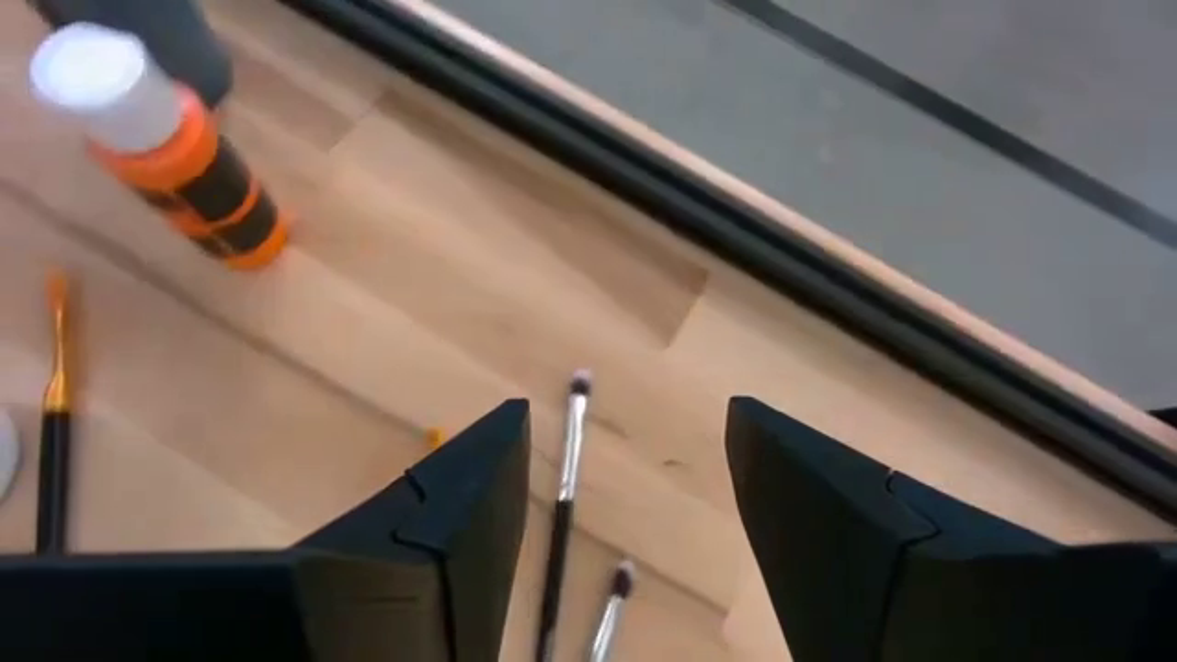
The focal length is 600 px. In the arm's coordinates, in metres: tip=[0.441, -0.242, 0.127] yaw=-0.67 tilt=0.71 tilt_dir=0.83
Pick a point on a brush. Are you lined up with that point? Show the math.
Brush: at (567, 488)
Going straight down, the gripper lands at: (592, 489)
Error right in the picture ~ -0.010 m
Error up in the picture ~ 0.000 m
Picture right, in the arm's axes = (cos(yaw), sin(yaw)) = (cos(-0.67), sin(-0.67)) = (0.784, -0.621)
Picture up, in the arm's axes = (-sin(yaw), cos(yaw)) = (0.621, 0.784)
Move = error right * picture right + error up * picture up = -0.010 * (0.784, -0.621) + 0.000 * (0.621, 0.784) = (-0.008, 0.006) m
New position = tip + move = (0.441, -0.242) + (-0.008, 0.006) = (0.433, -0.236) m
Distance to move = sqrt((-0.008)**2 + 0.006**2) = 0.010 m
Lined up (within 0.02 m)? 0.010 < 0.02, so yes
